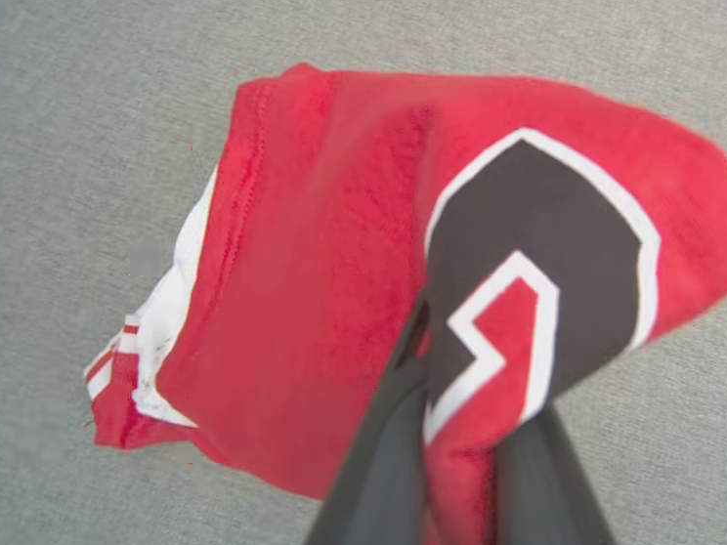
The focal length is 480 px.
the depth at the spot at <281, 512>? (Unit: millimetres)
230
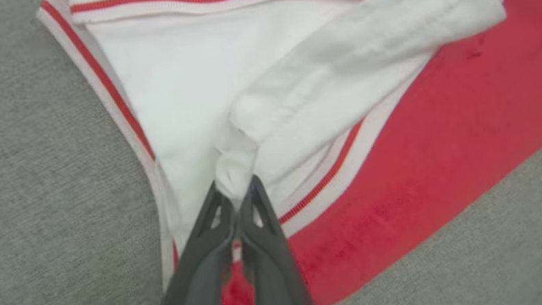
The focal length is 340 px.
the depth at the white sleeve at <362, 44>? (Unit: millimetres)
123
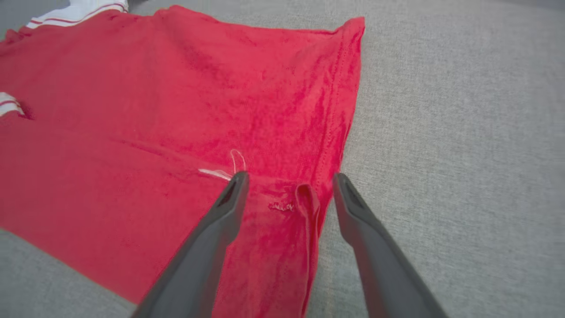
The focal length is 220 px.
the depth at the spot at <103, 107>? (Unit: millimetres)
187
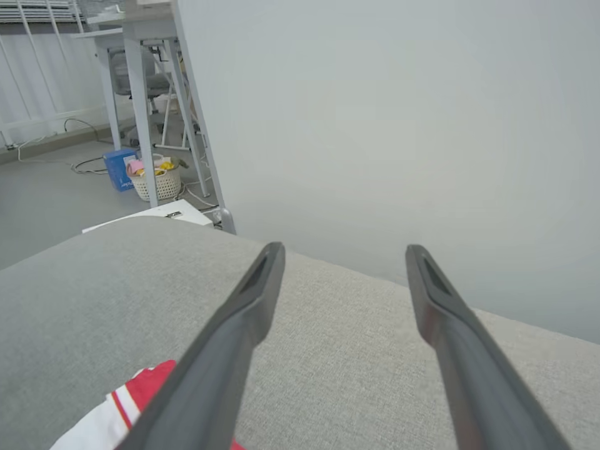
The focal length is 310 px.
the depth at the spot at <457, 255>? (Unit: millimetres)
539
